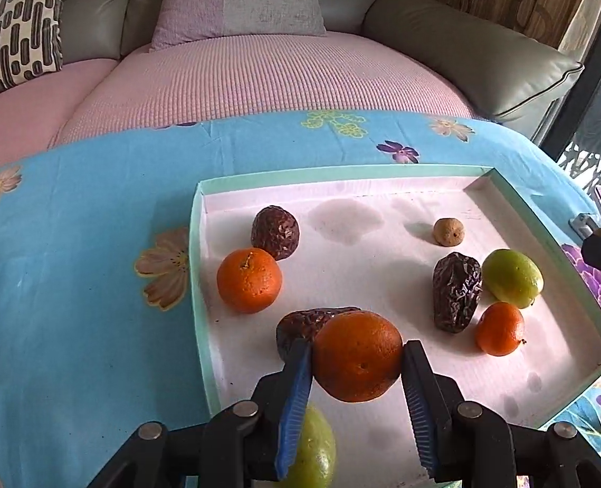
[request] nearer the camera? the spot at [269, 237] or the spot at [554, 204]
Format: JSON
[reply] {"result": "spot at [269, 237]"}
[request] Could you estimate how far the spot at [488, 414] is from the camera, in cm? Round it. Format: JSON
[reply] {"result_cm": 6}
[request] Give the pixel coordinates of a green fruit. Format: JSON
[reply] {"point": [313, 458]}
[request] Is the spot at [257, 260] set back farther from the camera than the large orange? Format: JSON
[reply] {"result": true}
